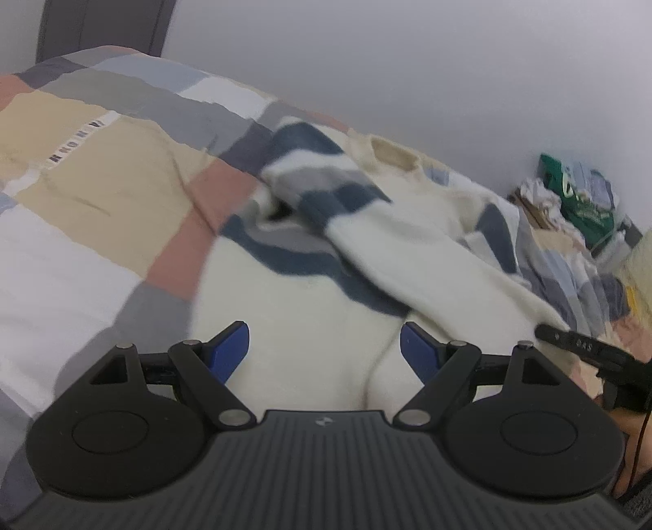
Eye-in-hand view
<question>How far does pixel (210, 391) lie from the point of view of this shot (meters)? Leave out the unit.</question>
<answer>0.069</answer>
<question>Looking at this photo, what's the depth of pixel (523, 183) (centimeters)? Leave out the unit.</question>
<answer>112.2</answer>
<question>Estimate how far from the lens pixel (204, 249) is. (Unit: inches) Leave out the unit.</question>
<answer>10.6</answer>
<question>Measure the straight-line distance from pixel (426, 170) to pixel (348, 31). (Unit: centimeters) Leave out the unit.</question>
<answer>69.3</answer>
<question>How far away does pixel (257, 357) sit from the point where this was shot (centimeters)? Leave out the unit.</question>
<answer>19.2</answer>
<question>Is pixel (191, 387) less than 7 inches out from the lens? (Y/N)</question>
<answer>Y</answer>
